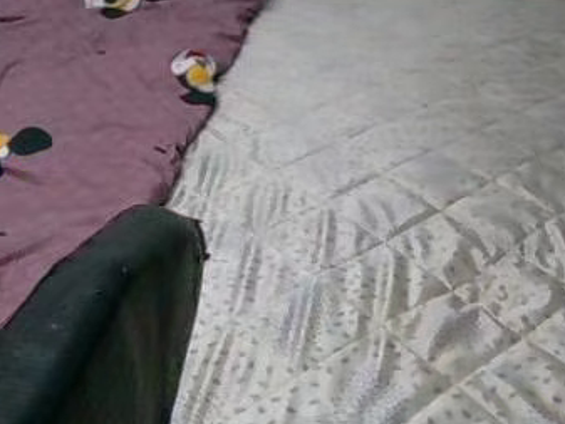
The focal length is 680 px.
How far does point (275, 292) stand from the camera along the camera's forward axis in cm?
68.6

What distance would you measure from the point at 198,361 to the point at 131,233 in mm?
550

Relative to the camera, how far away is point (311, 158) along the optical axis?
880 millimetres

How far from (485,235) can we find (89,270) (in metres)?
0.712

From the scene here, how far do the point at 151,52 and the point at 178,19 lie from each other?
13.6 centimetres

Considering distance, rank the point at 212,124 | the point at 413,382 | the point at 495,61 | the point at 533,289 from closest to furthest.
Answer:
the point at 413,382, the point at 533,289, the point at 212,124, the point at 495,61

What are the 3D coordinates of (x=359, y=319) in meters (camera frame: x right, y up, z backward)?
(0.074, -0.101, -0.652)

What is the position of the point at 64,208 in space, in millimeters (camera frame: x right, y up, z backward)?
(-229, 4, -770)

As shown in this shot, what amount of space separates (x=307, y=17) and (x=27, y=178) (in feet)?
2.074

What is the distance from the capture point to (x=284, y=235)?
756 millimetres

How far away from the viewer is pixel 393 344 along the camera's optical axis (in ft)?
2.049

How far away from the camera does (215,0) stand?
1.215 meters

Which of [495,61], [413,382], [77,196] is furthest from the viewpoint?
[495,61]

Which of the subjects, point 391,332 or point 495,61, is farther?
point 495,61

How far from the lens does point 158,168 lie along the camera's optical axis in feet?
2.744

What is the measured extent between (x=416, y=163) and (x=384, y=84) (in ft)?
0.738

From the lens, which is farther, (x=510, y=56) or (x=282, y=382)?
(x=510, y=56)

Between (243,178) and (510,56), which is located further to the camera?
(510,56)

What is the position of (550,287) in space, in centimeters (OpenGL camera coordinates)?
(27.3, -7.7, -67.5)

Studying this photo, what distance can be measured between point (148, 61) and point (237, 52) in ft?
0.520

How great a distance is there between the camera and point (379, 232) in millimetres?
756

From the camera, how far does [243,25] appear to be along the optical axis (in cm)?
118.8

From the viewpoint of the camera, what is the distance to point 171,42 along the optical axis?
1.084 metres
